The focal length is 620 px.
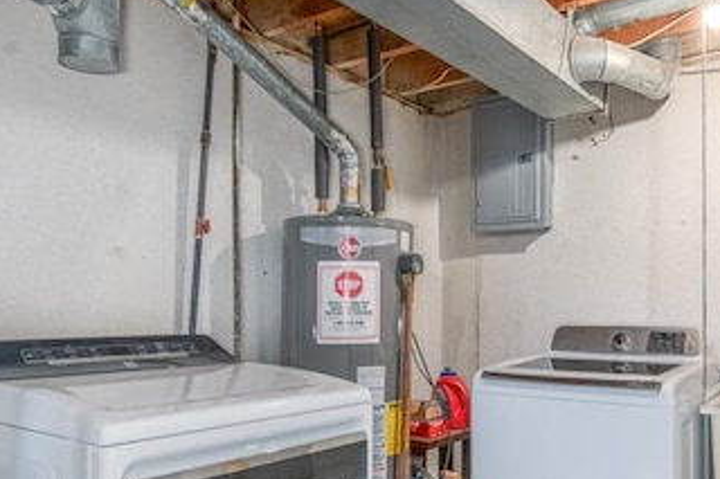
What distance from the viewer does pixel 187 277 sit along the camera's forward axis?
2.34 metres

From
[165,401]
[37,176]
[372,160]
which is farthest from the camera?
[372,160]

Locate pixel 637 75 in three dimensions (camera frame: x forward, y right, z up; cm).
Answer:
(234, 108, 63)

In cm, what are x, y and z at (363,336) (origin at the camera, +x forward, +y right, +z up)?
(221, 2, -35)

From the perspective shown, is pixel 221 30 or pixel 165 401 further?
pixel 221 30

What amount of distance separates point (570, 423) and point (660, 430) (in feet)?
0.95

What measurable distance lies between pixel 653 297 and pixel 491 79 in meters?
1.18

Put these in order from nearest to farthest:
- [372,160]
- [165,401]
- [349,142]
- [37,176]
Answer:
1. [165,401]
2. [37,176]
3. [349,142]
4. [372,160]

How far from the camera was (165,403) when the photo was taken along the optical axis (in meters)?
1.37

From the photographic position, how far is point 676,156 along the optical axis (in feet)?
8.38

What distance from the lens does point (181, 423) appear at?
1315mm

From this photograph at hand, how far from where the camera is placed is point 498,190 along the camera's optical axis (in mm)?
3031

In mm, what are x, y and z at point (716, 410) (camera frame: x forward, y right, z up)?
(1758, 1122, -536)

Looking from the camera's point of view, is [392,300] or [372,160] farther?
[372,160]

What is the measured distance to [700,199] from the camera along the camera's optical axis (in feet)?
8.05

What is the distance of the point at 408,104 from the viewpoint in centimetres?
334

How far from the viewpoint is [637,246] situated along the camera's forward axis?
262 centimetres

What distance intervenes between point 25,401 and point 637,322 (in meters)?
2.25

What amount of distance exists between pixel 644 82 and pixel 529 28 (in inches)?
27.8

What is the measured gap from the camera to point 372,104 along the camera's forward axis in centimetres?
276

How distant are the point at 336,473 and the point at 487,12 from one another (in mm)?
1337

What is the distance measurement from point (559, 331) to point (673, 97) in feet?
3.74

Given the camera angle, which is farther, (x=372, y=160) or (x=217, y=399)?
(x=372, y=160)
